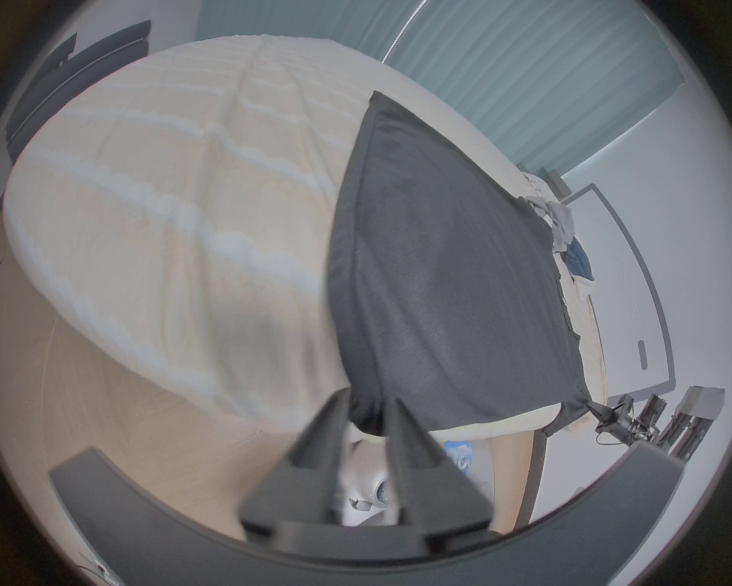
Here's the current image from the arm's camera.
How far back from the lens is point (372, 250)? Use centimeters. 14.1 cm
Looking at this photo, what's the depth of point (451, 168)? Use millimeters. 261 mm
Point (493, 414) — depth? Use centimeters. 15.2 cm
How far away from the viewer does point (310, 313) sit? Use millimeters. 98 mm
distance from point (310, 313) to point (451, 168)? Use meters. 0.309 m
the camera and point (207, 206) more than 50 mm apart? yes
